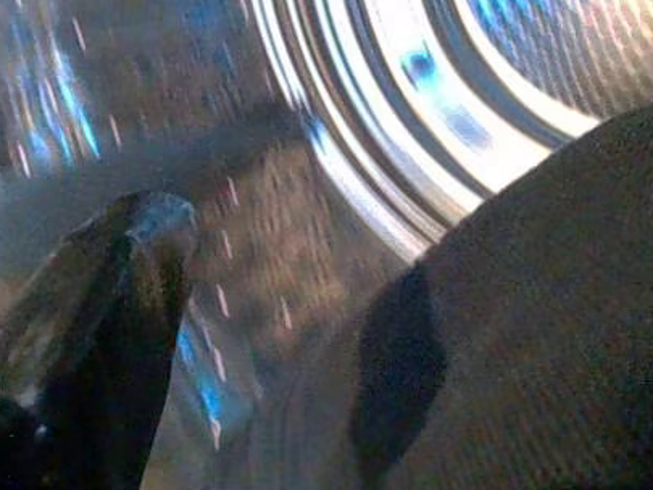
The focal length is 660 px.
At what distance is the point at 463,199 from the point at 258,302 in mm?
183

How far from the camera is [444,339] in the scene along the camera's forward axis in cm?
8.6

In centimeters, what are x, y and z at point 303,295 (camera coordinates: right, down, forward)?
(-1.6, 3.7, 48.1)

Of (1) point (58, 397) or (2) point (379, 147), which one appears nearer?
(1) point (58, 397)

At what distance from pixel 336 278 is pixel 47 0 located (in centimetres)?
27.3

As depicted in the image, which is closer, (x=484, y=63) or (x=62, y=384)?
(x=62, y=384)

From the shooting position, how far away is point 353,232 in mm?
517

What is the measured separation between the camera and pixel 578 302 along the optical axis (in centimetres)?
8.0

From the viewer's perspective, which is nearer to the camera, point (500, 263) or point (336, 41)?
point (500, 263)

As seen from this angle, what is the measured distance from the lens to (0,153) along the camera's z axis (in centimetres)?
36.7

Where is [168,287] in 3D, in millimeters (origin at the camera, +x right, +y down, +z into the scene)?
(-20, 5, 83)

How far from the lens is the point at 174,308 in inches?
3.35

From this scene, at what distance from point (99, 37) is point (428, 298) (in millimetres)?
401

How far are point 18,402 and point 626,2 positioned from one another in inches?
18.27

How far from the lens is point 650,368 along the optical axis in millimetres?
69

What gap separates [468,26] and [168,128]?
240mm

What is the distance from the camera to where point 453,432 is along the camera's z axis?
0.079 m

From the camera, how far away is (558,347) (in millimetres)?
78

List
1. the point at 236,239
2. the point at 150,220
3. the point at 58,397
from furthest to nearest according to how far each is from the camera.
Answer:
1. the point at 236,239
2. the point at 150,220
3. the point at 58,397

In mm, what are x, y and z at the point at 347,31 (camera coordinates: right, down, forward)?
(17, -170, 515)

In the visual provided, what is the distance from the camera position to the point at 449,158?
0.521 meters

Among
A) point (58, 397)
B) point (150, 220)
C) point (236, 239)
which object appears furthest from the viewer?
point (236, 239)

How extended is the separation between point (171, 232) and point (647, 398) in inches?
2.37
